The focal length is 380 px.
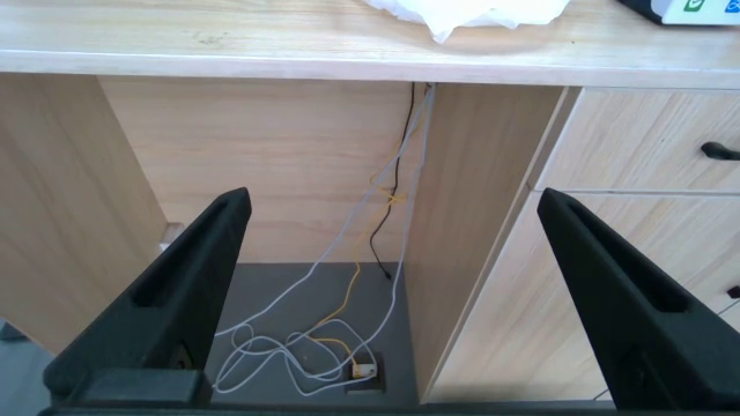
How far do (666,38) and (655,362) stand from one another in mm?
451

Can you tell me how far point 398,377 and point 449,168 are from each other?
659mm

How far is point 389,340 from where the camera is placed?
3.844 feet

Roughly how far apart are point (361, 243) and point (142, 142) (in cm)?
67.6

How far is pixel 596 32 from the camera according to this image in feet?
1.30

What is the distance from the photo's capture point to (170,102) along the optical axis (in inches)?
35.03

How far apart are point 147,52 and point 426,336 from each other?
0.85 metres

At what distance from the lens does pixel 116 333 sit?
0.248 ft

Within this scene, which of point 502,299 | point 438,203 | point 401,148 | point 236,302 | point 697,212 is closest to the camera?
point 697,212

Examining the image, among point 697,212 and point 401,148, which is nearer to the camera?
point 697,212

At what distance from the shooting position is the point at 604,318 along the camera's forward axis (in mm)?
99

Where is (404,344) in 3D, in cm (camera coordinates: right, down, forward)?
(10.1, 38.7, 116.6)

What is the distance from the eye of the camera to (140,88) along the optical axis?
866 mm

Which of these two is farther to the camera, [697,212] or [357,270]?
[357,270]

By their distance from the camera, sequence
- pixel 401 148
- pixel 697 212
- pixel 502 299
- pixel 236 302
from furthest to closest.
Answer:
pixel 236 302, pixel 401 148, pixel 502 299, pixel 697 212

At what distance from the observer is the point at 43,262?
2.326ft

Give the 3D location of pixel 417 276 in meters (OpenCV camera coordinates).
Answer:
(0.131, 0.168, 1.071)

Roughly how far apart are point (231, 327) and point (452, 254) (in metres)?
0.77

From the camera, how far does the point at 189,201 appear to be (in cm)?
112.1

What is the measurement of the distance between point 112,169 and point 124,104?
15.3 centimetres

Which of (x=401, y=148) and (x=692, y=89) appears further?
(x=401, y=148)

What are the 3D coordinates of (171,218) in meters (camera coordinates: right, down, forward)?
(-0.601, 0.009, 1.172)

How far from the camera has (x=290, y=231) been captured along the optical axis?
122.6 centimetres
